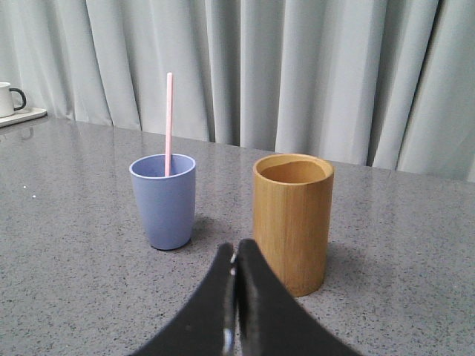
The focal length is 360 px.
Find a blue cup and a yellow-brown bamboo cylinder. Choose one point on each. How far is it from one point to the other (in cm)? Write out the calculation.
Blue cup: at (164, 198), depth: about 41.3 cm
Yellow-brown bamboo cylinder: at (279, 224), depth: about 34.3 cm
Difference across the image: about 12.3 cm
Depth difference = 41.3 - 34.3 = 7.0 cm
Straight-line distance = sqrt(difference across the image^2 + depth difference^2) = sqrt(12.3^2 + 7.0^2) = 14.2 cm
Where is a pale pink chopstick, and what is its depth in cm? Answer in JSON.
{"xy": [171, 96], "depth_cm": 46.9}
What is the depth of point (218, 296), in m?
0.08
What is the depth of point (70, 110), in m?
1.04
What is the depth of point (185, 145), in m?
0.83
